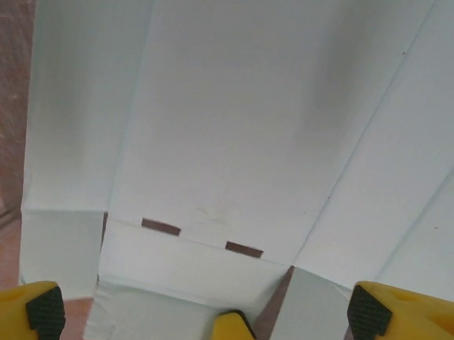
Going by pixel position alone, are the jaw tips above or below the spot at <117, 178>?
below

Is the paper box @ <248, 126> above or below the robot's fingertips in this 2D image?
above

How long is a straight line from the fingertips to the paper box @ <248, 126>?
about 0.085 m

